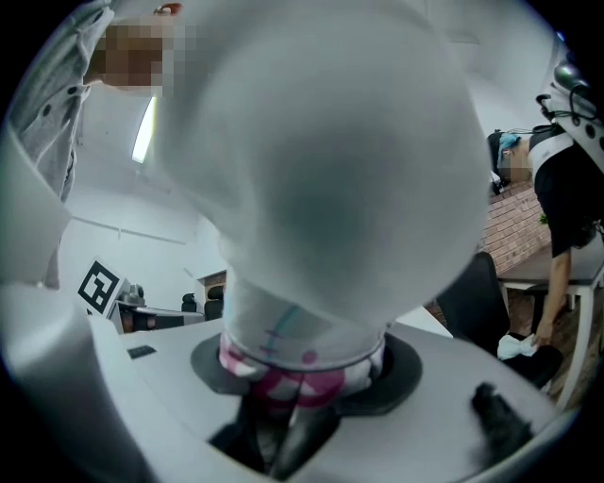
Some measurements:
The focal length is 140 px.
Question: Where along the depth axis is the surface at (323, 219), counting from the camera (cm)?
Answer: About 4.4 centimeters.

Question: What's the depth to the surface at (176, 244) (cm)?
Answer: The camera is 226.8 centimeters from the surface at (176, 244).

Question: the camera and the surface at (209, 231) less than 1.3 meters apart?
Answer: nope

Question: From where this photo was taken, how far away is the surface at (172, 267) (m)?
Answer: Estimated at 2.102 meters.

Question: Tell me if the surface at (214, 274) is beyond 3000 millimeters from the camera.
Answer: nope

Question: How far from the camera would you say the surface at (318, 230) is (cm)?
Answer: The camera is 4.6 centimeters from the surface at (318, 230).

